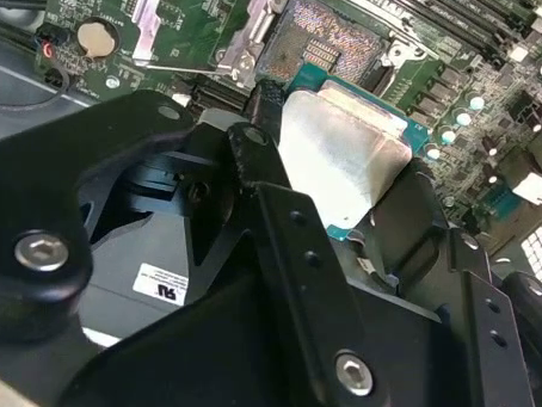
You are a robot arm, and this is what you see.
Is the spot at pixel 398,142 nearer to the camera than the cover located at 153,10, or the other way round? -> The spot at pixel 398,142.
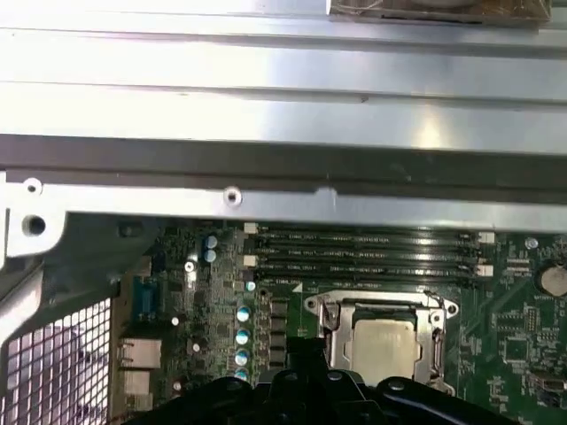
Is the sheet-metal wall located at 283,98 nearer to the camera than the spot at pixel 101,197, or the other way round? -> The spot at pixel 101,197.
